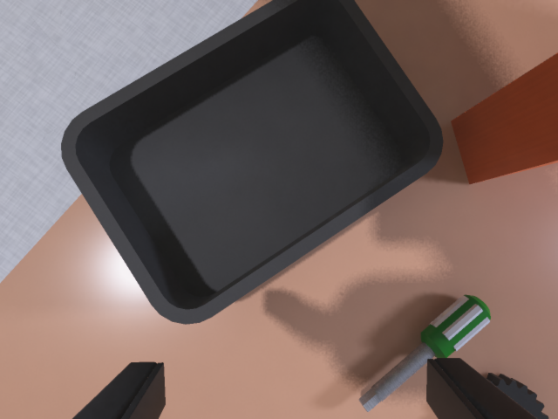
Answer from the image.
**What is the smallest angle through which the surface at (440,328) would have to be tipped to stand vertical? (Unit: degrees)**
approx. 37 deg

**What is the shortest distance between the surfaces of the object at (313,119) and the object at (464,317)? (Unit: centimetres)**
approx. 7.5 centimetres

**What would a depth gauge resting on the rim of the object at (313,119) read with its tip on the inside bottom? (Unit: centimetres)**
approx. 3.8 centimetres

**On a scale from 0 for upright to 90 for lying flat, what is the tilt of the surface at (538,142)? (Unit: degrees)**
approx. 0 deg

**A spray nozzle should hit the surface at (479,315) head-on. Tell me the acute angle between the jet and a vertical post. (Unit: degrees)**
approx. 8 deg

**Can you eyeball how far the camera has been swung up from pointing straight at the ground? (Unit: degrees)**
approx. 6 deg

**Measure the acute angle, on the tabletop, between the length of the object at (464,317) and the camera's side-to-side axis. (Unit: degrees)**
approx. 38 deg

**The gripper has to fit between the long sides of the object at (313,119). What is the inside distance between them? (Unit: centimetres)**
approx. 10.4 centimetres

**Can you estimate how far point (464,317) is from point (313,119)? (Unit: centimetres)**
approx. 14.4 centimetres

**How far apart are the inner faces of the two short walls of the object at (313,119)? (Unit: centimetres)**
approx. 15.5 centimetres

